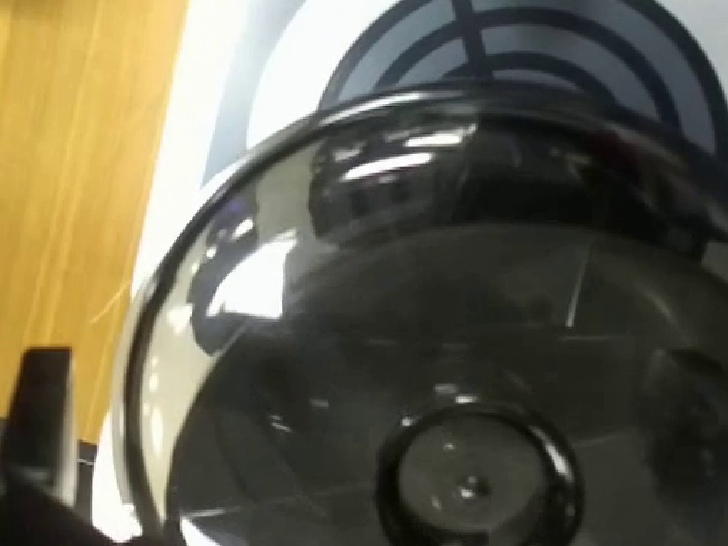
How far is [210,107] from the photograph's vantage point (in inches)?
8.98

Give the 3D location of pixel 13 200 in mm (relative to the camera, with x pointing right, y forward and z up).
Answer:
(-264, 764, 55)

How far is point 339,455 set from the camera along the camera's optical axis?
0.538ft

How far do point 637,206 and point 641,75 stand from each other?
0.07m

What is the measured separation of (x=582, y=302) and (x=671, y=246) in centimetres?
1.7

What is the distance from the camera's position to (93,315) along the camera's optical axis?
2.582 ft

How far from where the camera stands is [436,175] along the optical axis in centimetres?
16.8

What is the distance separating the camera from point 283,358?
16.4 centimetres

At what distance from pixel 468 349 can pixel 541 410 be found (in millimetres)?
14

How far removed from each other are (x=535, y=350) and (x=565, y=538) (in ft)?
0.09

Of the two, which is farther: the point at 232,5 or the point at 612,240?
the point at 232,5

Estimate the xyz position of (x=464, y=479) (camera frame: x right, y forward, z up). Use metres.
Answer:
(0.014, 0.162, -0.031)

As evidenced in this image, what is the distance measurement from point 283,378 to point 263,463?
0.047ft

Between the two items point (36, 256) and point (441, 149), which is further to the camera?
point (36, 256)

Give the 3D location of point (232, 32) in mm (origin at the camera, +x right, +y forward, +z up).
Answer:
(-28, 225, 52)

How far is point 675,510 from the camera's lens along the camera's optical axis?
165mm

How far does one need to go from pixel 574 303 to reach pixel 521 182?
20 mm

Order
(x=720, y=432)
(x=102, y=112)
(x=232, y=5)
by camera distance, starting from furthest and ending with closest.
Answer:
(x=102, y=112)
(x=232, y=5)
(x=720, y=432)

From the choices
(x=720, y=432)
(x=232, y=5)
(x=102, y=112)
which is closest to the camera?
(x=720, y=432)

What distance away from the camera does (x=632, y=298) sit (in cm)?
16.7

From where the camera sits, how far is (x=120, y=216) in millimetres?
767

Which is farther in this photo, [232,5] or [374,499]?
[232,5]

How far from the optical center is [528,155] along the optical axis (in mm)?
170
